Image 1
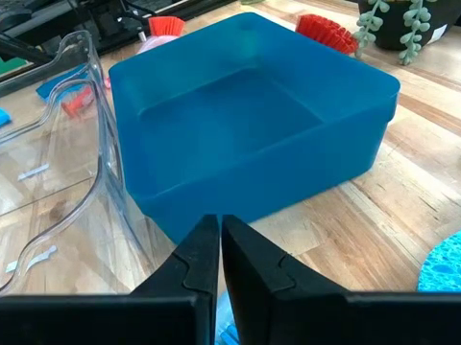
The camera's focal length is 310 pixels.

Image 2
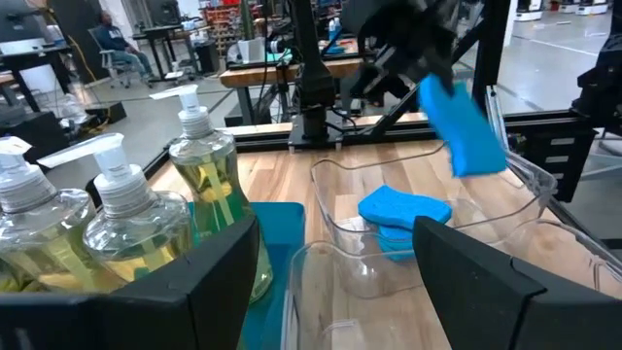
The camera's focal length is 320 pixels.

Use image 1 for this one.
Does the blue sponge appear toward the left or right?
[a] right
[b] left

[a] right

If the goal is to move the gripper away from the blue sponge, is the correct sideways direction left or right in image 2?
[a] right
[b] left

[b] left

